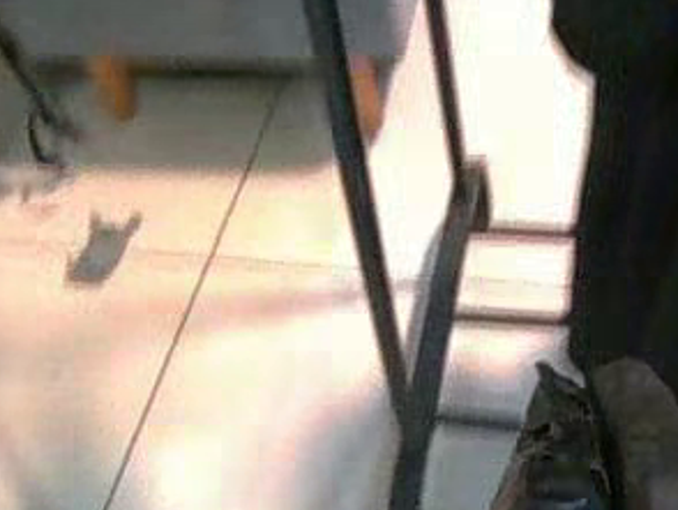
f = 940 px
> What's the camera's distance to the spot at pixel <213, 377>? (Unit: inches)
36.1 inches
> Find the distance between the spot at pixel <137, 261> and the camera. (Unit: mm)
1021 millimetres
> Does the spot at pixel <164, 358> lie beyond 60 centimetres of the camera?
yes
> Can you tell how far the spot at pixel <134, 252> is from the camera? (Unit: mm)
1029 millimetres
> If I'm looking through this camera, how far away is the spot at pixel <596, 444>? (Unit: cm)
8.1 centimetres
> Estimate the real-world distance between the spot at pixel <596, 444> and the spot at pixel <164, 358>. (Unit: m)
0.882 metres
